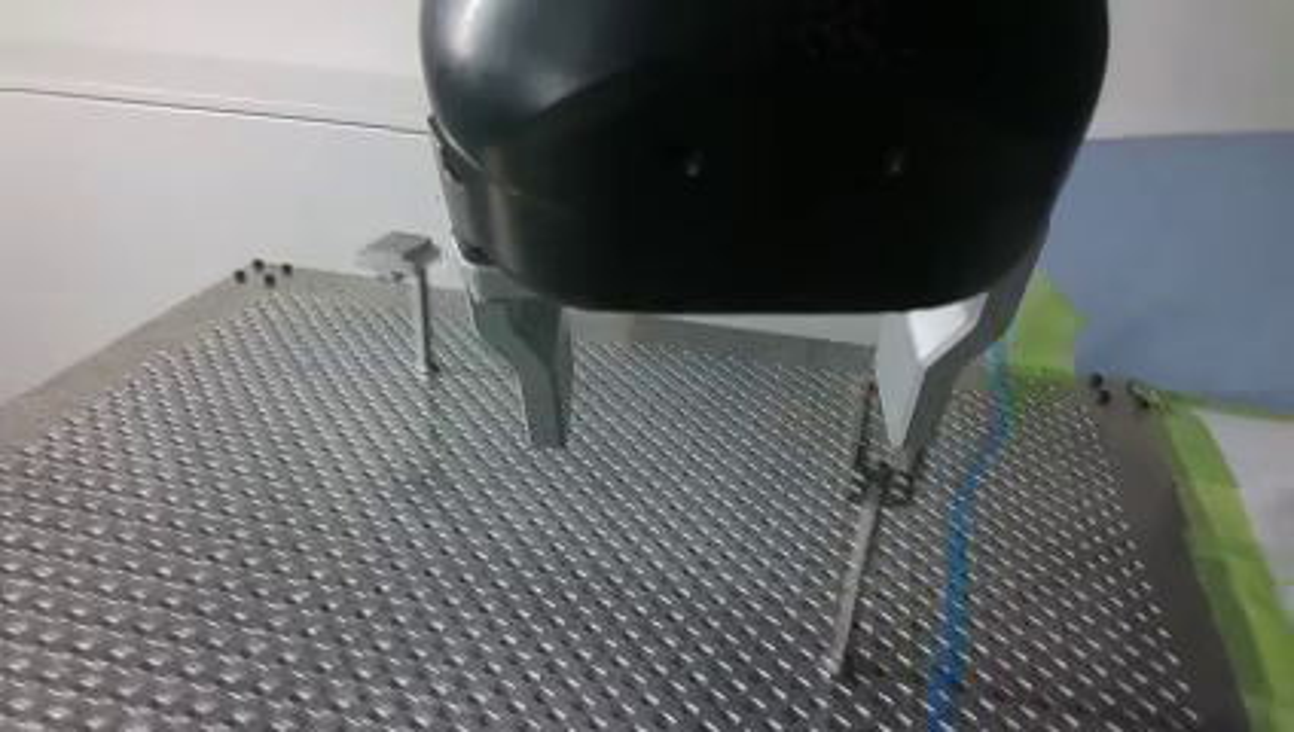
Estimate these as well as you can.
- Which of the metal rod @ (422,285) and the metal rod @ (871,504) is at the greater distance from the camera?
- the metal rod @ (422,285)
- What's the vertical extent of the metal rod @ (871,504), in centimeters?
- approx. 11.5 centimeters
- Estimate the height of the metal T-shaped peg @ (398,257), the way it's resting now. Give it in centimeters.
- approx. 10.9 centimeters
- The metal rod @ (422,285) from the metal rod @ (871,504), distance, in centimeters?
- approx. 40.8 centimeters
